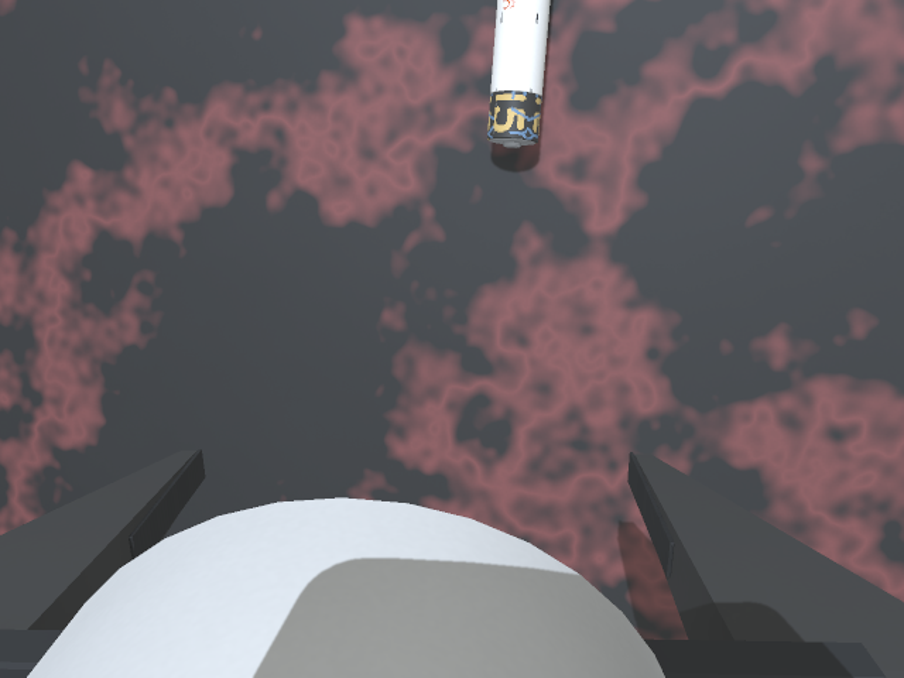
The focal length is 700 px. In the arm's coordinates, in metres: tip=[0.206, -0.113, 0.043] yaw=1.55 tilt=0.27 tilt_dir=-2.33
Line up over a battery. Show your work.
Battery: pixel (517, 72)
Where the gripper would land: (483, 388)
Offset right in the image ≈ 0.011 m
Offset up in the image ≈ 0.089 m
Image right, in the arm's axes = (cos(yaw), sin(yaw)) = (cos(1.55), sin(1.55)) = (0.021, 1.000)
Image up, in the arm's axes = (-sin(yaw), cos(yaw)) = (-1.000, 0.021)
Move = offset right * image right + offset up * image up = 0.011 * (0.021, 1.000) + 0.089 * (-1.000, 0.021) = (-0.089, 0.013) m
Target = tip + move = (0.206, -0.113) + (-0.089, 0.013) = (0.117, -0.100) m
Distance to move = sqrt((-0.089)^2 + 0.013^2) = 0.090 m
Lined up before moving (within 0.02 m)? 0.090 >= 0.02, so no
